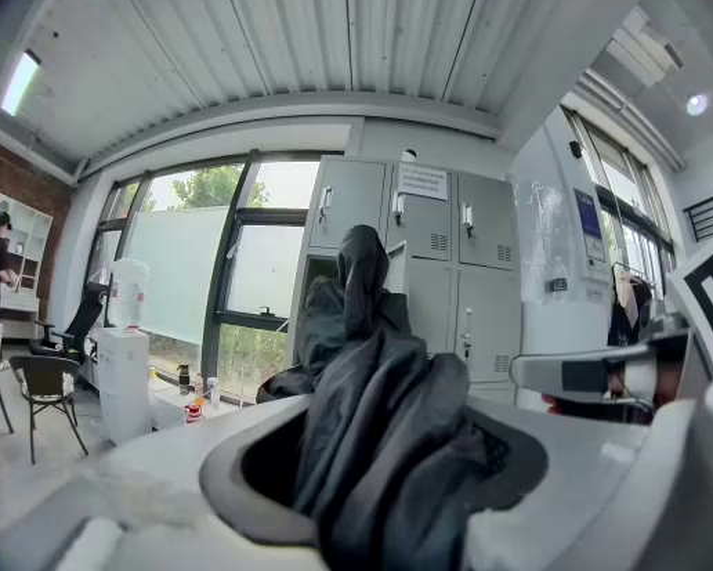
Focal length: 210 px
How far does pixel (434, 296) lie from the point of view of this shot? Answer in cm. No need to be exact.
71 centimetres
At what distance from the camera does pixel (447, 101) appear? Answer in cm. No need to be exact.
120 centimetres
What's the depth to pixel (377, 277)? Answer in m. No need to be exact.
0.12 metres
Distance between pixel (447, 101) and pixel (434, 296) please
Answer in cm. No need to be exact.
158 centimetres
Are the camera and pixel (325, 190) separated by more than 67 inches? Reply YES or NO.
NO
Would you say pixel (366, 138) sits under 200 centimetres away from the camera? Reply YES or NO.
YES
